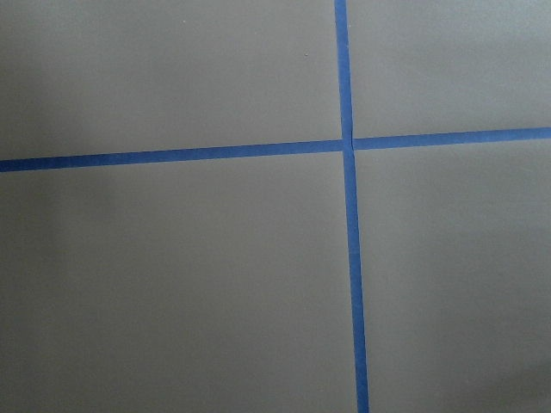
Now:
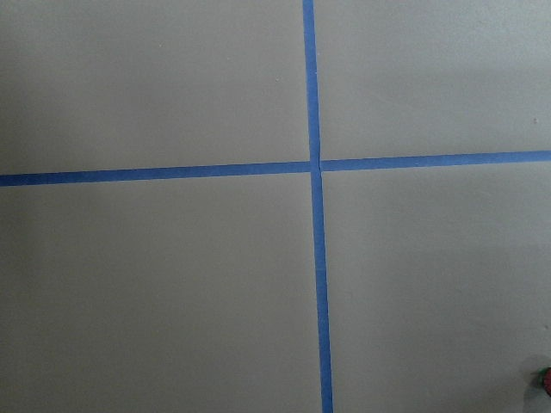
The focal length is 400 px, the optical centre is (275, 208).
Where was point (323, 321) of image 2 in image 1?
[357, 306]
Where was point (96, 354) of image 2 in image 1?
[126, 340]
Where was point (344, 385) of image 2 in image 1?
[379, 372]
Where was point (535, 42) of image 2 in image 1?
out of view
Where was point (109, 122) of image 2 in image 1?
[134, 102]
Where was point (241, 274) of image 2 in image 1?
[272, 258]
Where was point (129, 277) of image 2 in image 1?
[157, 262]
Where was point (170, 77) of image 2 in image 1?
[196, 54]
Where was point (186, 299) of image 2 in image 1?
[215, 284]
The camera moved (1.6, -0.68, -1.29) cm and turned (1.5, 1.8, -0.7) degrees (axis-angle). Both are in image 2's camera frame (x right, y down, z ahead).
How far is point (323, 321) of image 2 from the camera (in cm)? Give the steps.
Same point in image 1: (357, 306)
Lens distortion: small
Without the rotation = (357, 306) rotated by (-1.5, -1.8, 0.7) degrees = (343, 317)
Shift in x = 343 − 323 = 20 px
Pixels from centre = 343 − 275 = 68 px
Depth = (focal length × move right − pixels from centre × move ahead) ÷ shift = (400 × 1.6 − 68 × (-1.29)) ÷ 20 = (640 − (-87.72)) ÷ 20 = 727.72 ÷ 20 = 36.4 cm
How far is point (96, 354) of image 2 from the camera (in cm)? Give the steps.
Same point in image 1: (126, 340)
Lens distortion: small
Without the rotation = (126, 340) rotated by (-1.5, -1.8, 0.7) degrees = (108, 351)
Shift in x = 108 − 96 = 12 px
Pixels from centre = 108 − 275 = -167 px
Depth = (focal length × move right − pixels from centre × move ahead) ÷ shift = (400 × 1.6 − (-167) × (-1.29)) ÷ 12 = (640 − 215.43) ÷ 12 = 424.57 ÷ 12 = 35.4 cm
